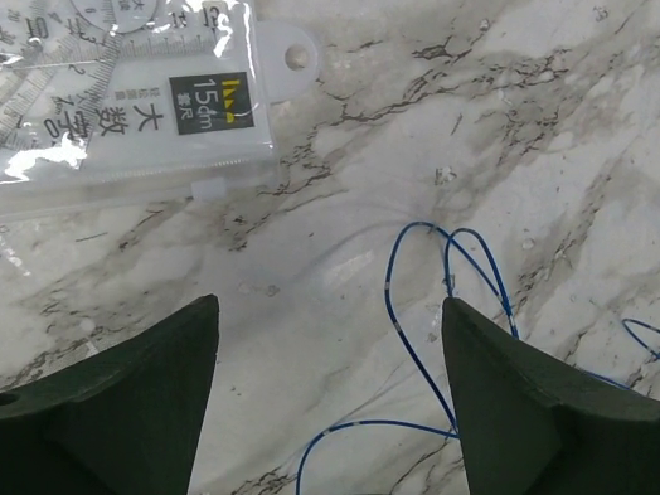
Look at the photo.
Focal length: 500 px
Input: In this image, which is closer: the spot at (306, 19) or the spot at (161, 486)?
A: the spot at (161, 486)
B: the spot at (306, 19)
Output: A
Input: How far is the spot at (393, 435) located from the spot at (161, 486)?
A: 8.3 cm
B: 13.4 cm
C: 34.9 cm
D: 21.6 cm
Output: B
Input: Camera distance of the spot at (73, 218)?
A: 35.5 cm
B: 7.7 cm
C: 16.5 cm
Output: C
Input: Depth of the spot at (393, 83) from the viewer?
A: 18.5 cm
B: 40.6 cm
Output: A
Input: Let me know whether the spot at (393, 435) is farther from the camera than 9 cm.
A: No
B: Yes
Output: B
